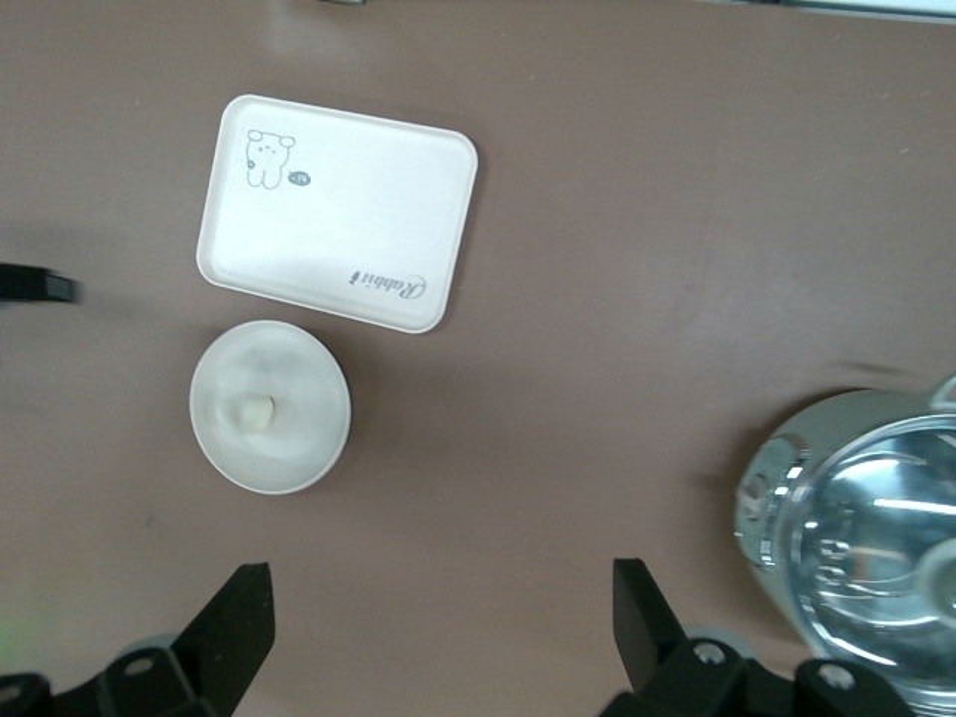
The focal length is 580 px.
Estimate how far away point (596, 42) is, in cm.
59.2
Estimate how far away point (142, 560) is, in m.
0.73
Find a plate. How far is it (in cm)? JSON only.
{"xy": [299, 448], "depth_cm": 67.2}
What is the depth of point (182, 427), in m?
0.71
